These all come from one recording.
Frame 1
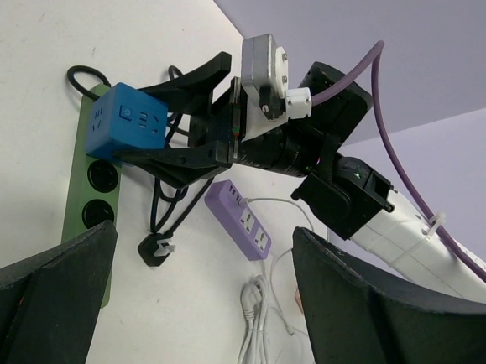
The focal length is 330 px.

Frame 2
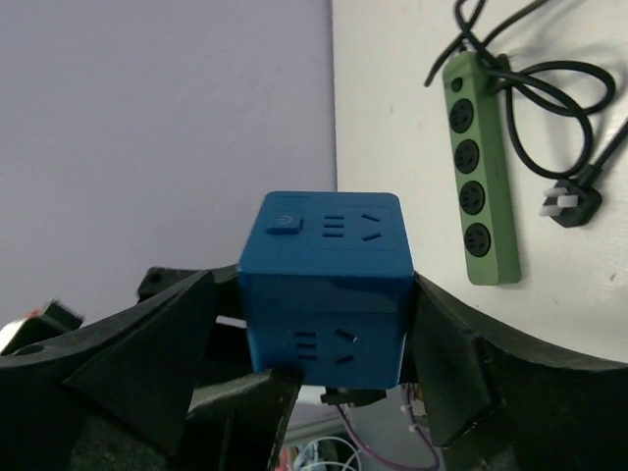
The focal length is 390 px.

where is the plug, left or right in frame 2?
right

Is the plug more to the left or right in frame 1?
left

